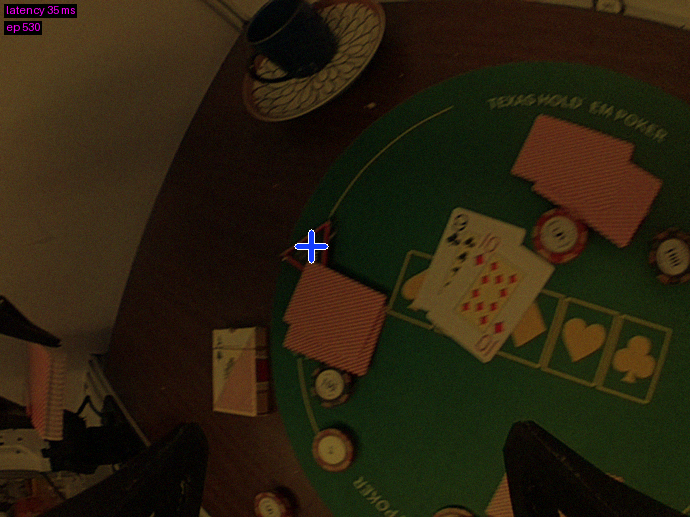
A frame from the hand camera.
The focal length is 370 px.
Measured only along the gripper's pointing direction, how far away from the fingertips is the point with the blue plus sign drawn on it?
About 0.262 metres.
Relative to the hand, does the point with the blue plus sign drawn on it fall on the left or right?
Left.
